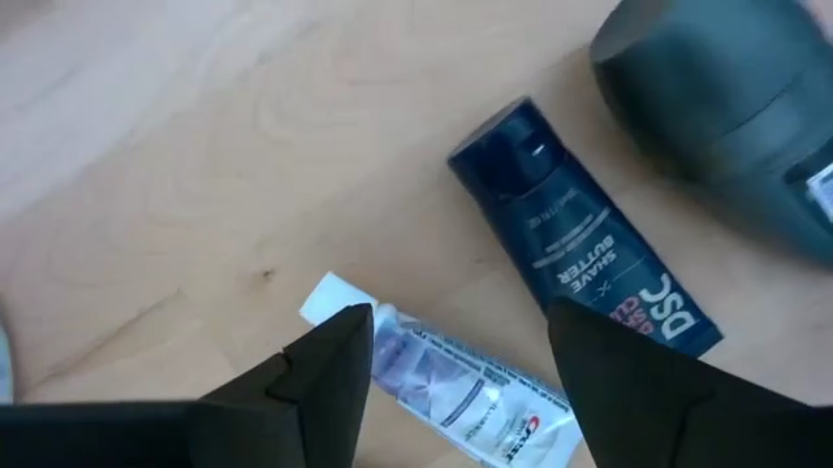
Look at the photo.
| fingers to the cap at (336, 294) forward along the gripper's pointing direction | 24 mm |
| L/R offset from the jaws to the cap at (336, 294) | Left by 37 mm |
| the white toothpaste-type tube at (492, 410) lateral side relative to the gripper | Right |
